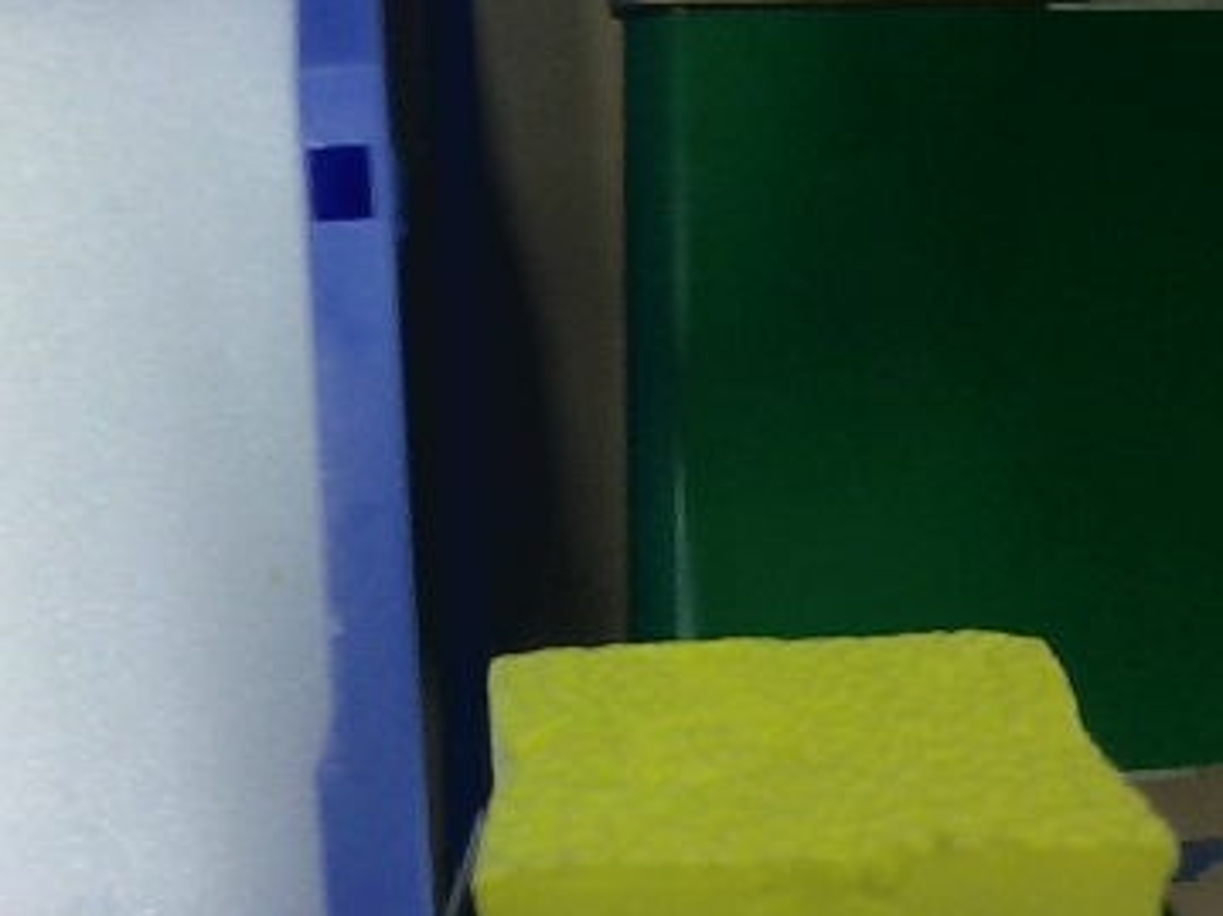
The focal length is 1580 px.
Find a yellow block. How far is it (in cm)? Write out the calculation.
Location: (826, 873)
Endpoints: (478, 887), (1166, 887)
Size in pixels = 1166 - 478 = 688 px
Real size ≈ 5.2 cm
Depth = focal length × real size / size in pixels = 1580 × 5.2 / 688 = 11.9 cm
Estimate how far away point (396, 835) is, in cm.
24.1
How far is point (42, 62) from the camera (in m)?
0.284
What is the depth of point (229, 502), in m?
0.294
